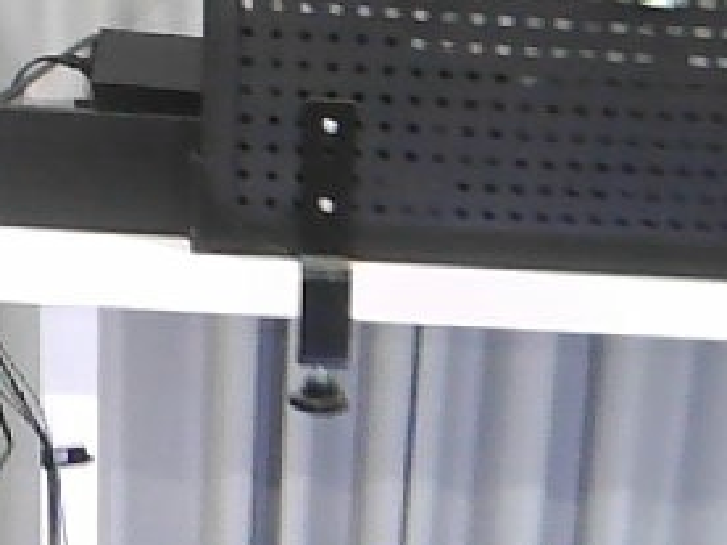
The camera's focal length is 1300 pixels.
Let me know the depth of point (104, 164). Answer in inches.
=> Roughly 30.2 in.
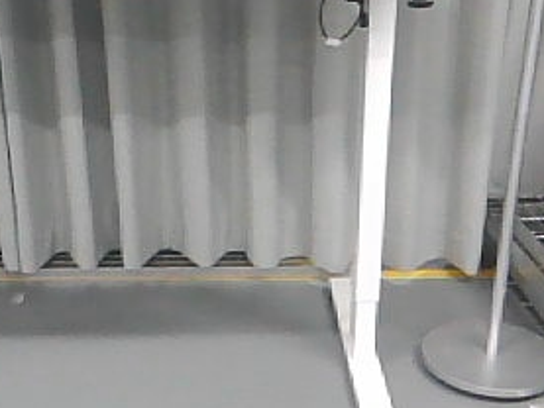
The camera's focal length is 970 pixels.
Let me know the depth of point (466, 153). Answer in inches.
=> Roughly 87.7 in.
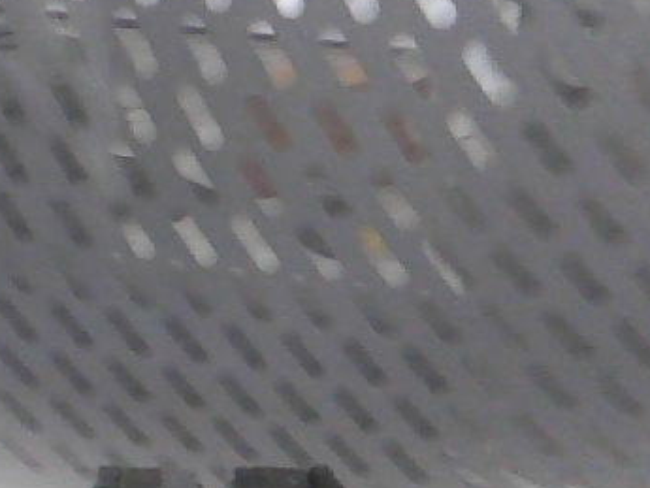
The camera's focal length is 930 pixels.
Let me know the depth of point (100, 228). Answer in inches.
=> Roughly 8.6 in.
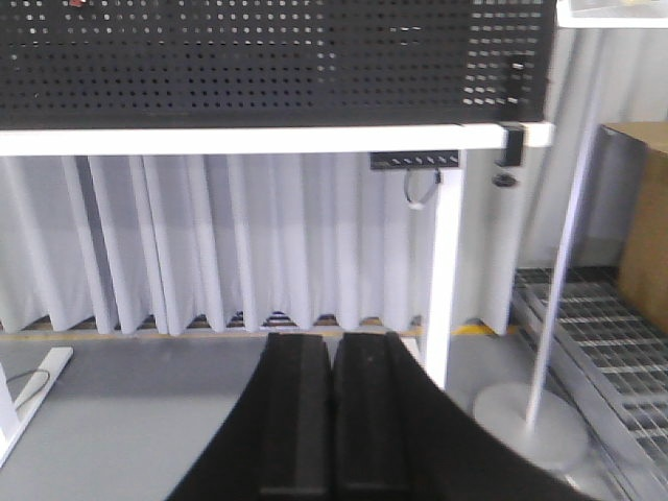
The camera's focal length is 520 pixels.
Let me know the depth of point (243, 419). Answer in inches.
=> Roughly 3.3 in.
